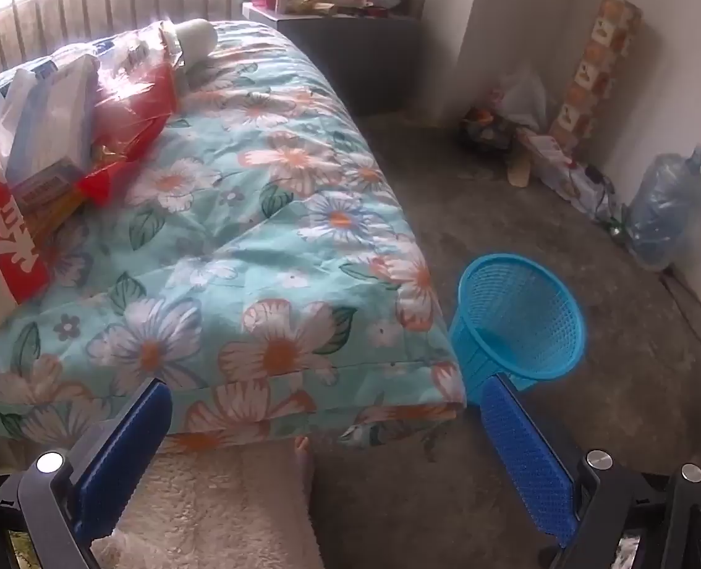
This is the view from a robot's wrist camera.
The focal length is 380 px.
The distance from the camera to the cluttered dark cabinet at x=344, y=38 is 43.8 inches.
The distance from the camera to the spot at pixel x=312, y=235 is 11.2 inches.
The distance from the camera to the spot at pixel x=555, y=411 is 30.6 inches.
The distance from the camera to the spot at pixel x=23, y=155 is 8.2 inches.
The distance from the camera to the spot at pixel x=319, y=333 is 9.2 inches.
